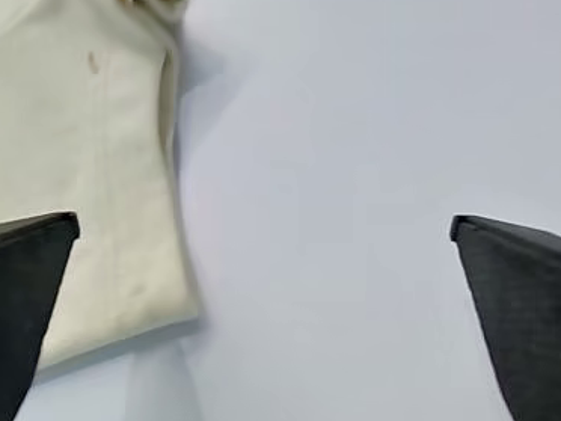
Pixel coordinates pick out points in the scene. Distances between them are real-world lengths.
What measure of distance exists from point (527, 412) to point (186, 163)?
0.101 m

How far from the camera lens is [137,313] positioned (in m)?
0.116

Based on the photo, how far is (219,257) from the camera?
124 mm

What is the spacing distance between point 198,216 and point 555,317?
0.088 metres

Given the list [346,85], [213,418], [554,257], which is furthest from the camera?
[346,85]

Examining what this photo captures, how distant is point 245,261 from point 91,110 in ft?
0.220

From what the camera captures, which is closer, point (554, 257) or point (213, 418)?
point (554, 257)

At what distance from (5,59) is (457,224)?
0.144 m

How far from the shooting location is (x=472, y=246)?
93 mm

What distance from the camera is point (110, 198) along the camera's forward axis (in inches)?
5.02

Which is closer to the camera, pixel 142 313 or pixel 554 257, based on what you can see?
pixel 554 257

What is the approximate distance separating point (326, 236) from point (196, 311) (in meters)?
0.040

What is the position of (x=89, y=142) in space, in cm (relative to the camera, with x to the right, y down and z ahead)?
(-5.7, -2.0, 13.4)

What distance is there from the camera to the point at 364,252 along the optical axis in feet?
0.407

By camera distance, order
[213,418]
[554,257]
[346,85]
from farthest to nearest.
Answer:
1. [346,85]
2. [213,418]
3. [554,257]

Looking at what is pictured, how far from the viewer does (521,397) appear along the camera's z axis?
0.251 ft

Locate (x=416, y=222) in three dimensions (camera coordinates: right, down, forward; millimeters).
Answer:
(37, 3, 126)

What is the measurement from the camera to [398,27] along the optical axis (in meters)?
0.152

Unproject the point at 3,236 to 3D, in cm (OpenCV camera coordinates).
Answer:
(-4.6, 0.4, 7.5)

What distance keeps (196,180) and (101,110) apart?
0.123 ft

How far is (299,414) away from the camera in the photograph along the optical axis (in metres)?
0.109

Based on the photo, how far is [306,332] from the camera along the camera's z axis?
11.6cm
